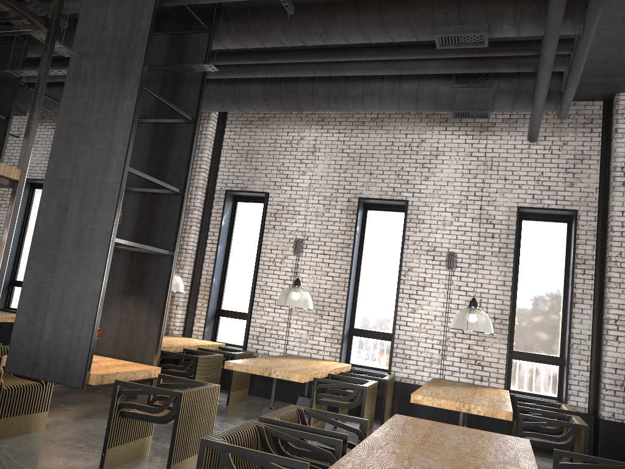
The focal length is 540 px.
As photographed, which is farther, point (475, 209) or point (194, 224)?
point (194, 224)

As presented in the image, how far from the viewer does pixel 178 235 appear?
5421mm

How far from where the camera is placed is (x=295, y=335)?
8694 millimetres

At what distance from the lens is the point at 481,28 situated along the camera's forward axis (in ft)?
16.6

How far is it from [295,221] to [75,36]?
476 centimetres

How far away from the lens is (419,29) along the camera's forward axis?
530 centimetres

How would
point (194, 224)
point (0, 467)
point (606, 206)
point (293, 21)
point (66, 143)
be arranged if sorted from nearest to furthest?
point (0, 467), point (66, 143), point (293, 21), point (606, 206), point (194, 224)

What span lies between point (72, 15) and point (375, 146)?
4.74 meters

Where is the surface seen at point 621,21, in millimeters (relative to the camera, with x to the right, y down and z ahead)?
(3368, -2197, 5896)

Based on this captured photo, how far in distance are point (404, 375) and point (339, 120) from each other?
13.9 ft

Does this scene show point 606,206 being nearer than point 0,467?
No

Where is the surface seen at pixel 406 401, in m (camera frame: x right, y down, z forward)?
(1.37, 2.61, 7.92)

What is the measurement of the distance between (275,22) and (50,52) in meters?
3.08

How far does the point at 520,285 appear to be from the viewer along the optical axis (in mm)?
8042

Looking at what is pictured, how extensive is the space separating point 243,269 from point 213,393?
4.86m

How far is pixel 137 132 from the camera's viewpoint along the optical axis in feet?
19.3

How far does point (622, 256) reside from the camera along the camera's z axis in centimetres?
716

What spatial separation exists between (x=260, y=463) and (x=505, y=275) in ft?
19.3

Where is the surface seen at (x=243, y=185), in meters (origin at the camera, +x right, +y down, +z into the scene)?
(-1.22, -0.67, 9.51)

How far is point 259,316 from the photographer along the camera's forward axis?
8.95 meters

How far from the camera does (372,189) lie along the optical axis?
8734 millimetres

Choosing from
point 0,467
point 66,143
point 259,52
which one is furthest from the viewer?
point 259,52

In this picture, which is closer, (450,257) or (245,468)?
(245,468)
